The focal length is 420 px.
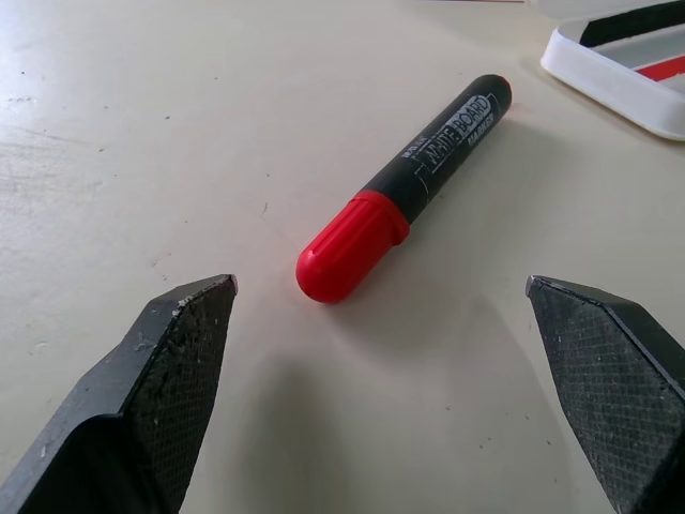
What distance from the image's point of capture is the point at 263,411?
10.0 cm

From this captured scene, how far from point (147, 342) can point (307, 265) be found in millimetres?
56

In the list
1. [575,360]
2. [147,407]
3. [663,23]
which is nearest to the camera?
[147,407]

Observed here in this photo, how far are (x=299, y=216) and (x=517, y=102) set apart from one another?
124 millimetres

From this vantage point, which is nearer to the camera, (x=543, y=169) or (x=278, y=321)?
(x=278, y=321)

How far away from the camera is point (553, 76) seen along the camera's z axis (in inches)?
8.32

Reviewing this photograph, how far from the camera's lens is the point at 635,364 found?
0.064 m

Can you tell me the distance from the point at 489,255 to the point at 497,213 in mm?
20

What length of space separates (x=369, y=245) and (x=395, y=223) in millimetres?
12

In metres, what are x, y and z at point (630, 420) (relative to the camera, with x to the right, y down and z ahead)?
(0.045, 0.025, 0.065)

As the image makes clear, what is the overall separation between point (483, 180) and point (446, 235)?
0.107 feet

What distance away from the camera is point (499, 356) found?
4.43 inches

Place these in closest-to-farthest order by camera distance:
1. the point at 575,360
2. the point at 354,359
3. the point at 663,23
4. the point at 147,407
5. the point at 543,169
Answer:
the point at 147,407, the point at 575,360, the point at 354,359, the point at 543,169, the point at 663,23

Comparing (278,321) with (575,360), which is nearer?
(575,360)

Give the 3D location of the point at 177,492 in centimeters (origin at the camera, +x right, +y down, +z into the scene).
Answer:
(-2.7, 3.8, 6.8)

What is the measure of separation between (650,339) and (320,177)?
113 mm

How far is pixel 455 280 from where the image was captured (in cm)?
12.8

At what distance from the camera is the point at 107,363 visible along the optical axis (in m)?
0.062

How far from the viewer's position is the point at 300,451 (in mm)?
95

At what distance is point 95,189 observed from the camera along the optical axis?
14.3 centimetres

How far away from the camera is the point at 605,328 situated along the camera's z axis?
0.072 m

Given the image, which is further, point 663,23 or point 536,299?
point 663,23

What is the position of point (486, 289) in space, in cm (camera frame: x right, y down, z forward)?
(4.3, 0.9, 12.6)
